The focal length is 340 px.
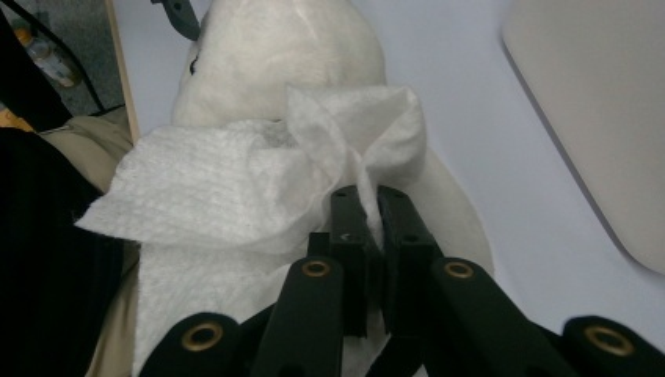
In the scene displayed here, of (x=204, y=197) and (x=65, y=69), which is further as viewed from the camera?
(x=65, y=69)

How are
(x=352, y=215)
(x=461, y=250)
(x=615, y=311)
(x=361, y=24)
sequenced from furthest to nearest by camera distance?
(x=615, y=311) → (x=361, y=24) → (x=461, y=250) → (x=352, y=215)

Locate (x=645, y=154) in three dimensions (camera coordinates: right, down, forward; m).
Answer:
(0.186, -0.021, 0.200)

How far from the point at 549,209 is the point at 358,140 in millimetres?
203

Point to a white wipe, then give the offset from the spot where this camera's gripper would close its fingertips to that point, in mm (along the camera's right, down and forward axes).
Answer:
[236,197], offset (-46, -5, 19)

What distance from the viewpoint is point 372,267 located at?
0.090 meters

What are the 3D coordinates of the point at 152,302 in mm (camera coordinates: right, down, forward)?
(-65, 41, 123)

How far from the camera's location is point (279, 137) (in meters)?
0.148

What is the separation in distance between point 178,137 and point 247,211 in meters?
0.054

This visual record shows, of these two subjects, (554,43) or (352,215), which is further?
(554,43)

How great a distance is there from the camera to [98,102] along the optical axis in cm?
109.6

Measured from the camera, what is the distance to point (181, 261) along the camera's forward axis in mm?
131

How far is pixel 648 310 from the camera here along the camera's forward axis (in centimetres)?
22.7

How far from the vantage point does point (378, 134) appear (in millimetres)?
125

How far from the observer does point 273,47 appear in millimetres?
156

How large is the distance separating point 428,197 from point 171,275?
0.338ft

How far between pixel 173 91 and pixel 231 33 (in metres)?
0.159

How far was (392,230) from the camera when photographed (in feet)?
0.269
